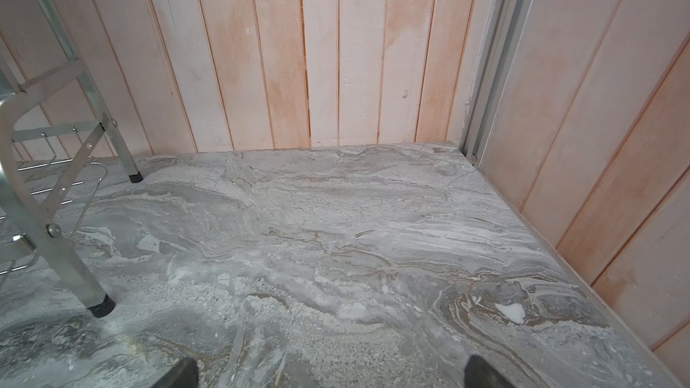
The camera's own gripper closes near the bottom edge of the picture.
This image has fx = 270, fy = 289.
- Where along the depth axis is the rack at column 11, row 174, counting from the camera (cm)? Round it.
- 18 cm
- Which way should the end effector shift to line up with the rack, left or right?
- left
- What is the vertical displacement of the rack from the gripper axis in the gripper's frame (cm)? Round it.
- 3 cm up
